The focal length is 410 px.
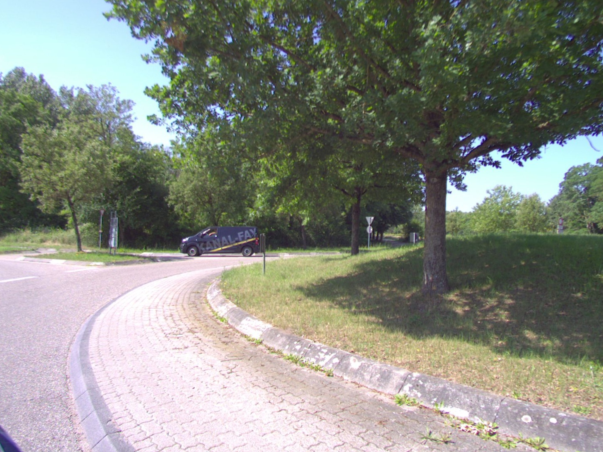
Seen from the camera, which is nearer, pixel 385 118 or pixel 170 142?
pixel 385 118

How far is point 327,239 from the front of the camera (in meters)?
38.7

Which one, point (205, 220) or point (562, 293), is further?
point (205, 220)

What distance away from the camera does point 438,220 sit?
6616 millimetres

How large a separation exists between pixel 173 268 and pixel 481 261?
1287 centimetres

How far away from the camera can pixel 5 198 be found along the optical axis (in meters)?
40.8

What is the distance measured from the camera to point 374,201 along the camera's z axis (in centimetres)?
1891

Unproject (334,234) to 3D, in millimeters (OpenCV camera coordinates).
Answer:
(3122, 776, 38332)

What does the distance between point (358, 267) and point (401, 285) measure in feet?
9.69

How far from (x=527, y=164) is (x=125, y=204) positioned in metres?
29.9

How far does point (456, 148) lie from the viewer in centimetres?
548

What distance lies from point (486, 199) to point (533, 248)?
41185 millimetres

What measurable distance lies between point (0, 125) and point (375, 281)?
1762 inches

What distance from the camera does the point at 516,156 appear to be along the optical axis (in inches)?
258

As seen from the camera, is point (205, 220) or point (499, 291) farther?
point (205, 220)

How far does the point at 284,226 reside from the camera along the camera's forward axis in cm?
3582

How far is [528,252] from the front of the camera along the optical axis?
8.31 metres

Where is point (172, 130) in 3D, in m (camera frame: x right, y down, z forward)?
(-2.13, -1.54, 6.86)

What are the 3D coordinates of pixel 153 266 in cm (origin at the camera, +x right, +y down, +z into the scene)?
(-662, 175, 1873)

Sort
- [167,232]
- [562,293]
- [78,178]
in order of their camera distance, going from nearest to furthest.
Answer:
[562,293]
[78,178]
[167,232]

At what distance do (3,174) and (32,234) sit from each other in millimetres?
7087

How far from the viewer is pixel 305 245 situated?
32455 mm

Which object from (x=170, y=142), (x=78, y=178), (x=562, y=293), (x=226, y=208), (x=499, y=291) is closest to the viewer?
(x=562, y=293)
